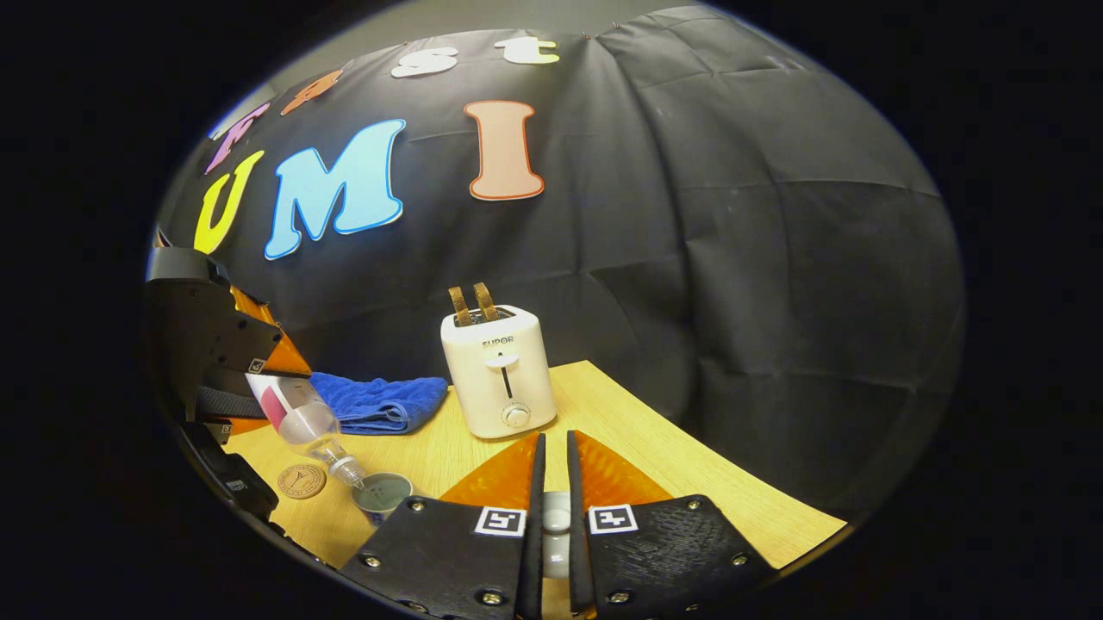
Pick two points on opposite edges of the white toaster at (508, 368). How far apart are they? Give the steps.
Physical size: about 11.9 cm
Endpoints: (452, 380), (546, 361)
Size in the image = sqrt((546 - 452)^2 + (380 - 361)^2) = 96 px
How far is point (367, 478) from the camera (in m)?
0.149
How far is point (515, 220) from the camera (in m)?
0.542
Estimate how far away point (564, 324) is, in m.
0.610
